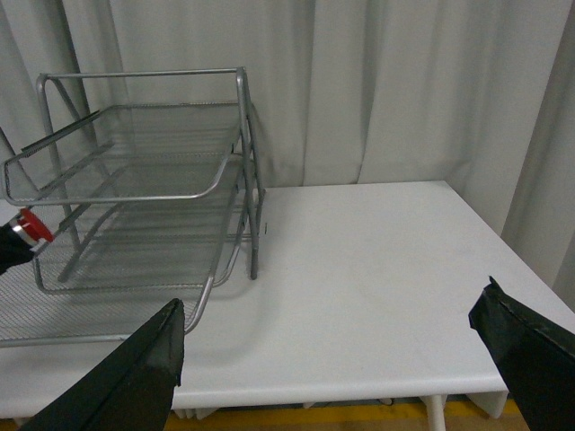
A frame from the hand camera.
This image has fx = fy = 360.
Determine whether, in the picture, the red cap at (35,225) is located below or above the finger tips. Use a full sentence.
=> In the picture, the red cap at (35,225) is above the finger tips.
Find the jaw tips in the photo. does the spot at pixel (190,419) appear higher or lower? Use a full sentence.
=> In the photo, the spot at pixel (190,419) appears lower than the jaw tips.
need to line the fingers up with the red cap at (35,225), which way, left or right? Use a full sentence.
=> To line up with the red cap at (35,225), the gripper must shift left.
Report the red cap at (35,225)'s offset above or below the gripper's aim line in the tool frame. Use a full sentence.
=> In the end effector's frame, the vertical correction needed to align with the red cap at (35,225) is 11.1 cm down.
